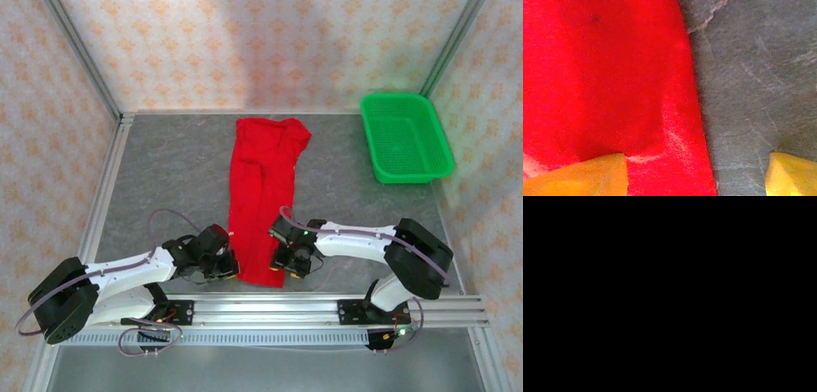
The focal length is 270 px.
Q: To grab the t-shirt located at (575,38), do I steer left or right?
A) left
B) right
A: A)
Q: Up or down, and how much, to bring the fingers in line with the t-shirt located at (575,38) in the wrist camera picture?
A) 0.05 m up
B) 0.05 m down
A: A)
